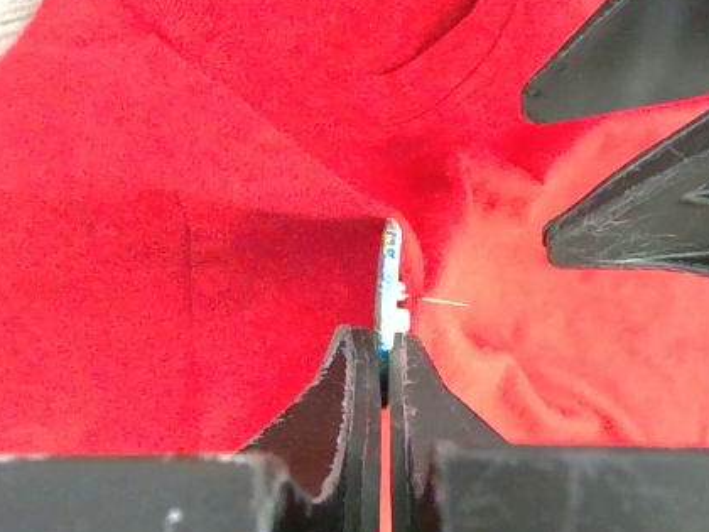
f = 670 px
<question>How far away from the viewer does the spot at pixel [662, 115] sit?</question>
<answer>29.8 cm</answer>
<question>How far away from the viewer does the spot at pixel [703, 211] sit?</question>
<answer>14.4 cm</answer>
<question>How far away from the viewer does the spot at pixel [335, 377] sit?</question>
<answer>11.0 cm</answer>
